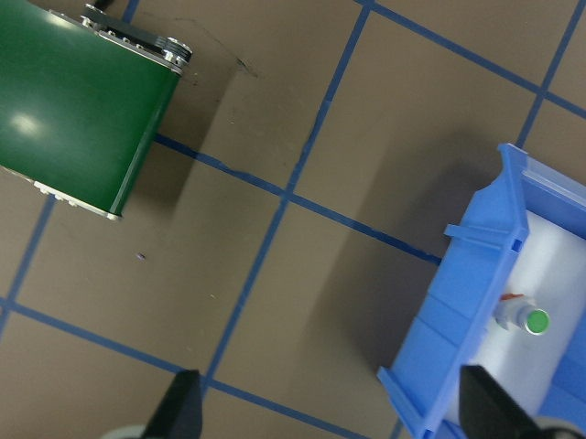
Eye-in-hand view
The z-distance from the camera to the blue bin seen at (467, 347) is 39.2 cm.
From where the picture was taken, point (92, 362) is about 48.7 cm away.
Of point (566, 347) and point (168, 75), the one in front from the camera's view is point (168, 75).
From where the picture was taken, point (523, 115) is about 51.2 cm away.
Comparing how far point (30, 374) and point (65, 140) are from the camera, the farther is point (30, 374).
A straight line from point (523, 115) to the blue bin seen at (467, 347) would be 29.7 cm long.
Taking depth into account, point (490, 188) and point (168, 75) are 35.1 cm apart.
Point (490, 188) lies at roughly 45.6 cm from the camera.
